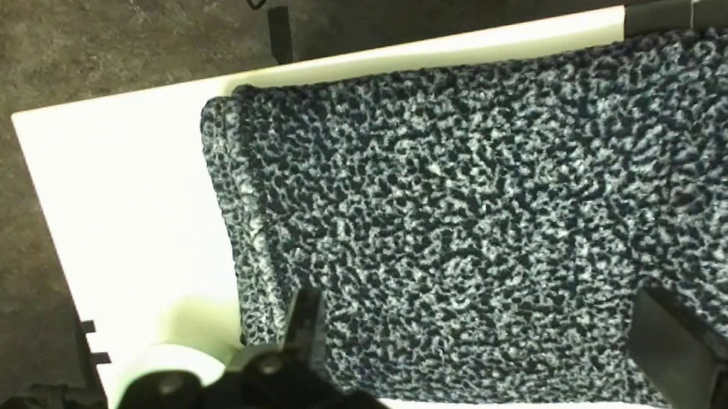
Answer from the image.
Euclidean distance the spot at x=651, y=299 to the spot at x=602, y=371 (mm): 410
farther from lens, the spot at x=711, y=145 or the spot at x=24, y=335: spot at x=24, y=335
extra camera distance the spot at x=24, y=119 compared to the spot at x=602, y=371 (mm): 108
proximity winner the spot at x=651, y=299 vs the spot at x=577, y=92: spot at x=651, y=299
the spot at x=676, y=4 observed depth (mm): 473
